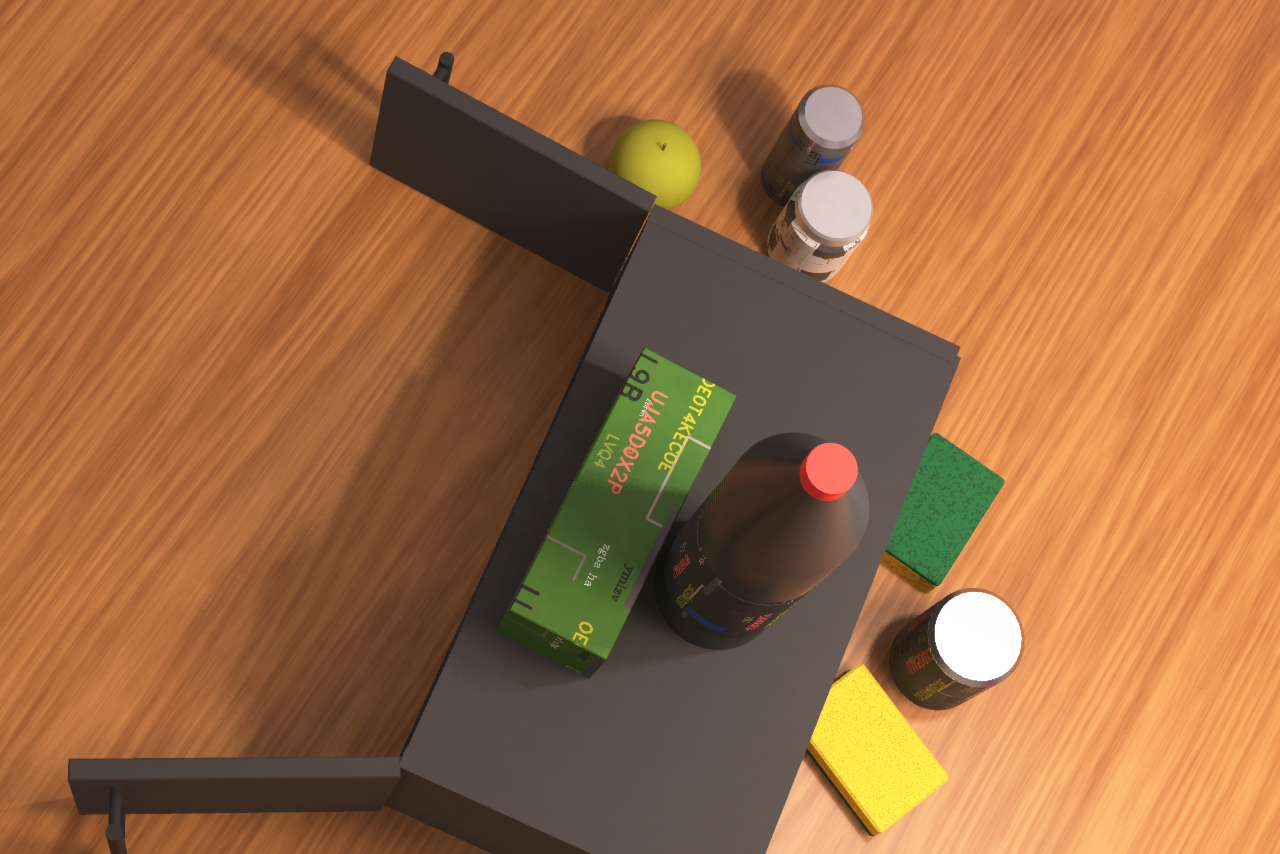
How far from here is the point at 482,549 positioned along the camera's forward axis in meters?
1.794

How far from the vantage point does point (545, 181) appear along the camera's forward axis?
1.738m

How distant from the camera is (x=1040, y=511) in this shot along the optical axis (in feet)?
6.188

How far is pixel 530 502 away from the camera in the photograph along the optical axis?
162.5 centimetres

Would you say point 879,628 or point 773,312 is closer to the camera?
point 773,312

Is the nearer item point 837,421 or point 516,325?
point 837,421

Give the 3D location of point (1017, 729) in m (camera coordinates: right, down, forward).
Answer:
(0.292, 0.234, 1.831)

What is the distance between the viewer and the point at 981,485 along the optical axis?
6.056 ft

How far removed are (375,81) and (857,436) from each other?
50.5cm

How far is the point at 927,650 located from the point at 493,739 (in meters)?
0.348

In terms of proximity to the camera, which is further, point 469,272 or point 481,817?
point 469,272

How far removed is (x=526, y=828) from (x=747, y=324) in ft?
1.282

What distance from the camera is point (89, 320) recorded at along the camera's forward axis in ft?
5.871

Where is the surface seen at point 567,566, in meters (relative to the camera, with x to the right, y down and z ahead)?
(-0.047, 0.091, 1.545)

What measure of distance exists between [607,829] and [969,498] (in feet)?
1.448

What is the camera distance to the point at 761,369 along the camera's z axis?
66.29 inches

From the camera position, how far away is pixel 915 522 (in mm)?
1827
